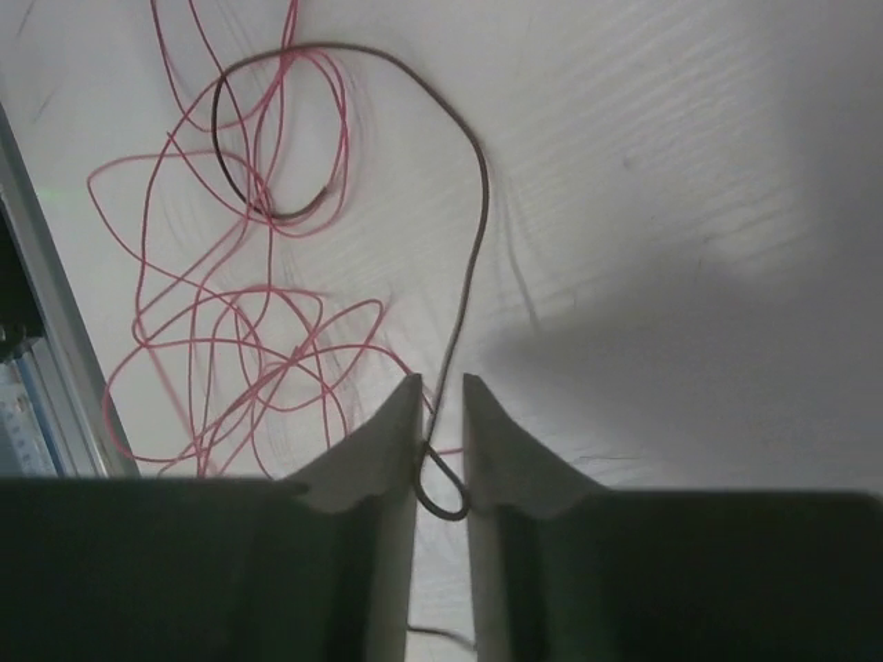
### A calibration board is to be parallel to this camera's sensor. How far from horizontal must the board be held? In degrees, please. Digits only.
35

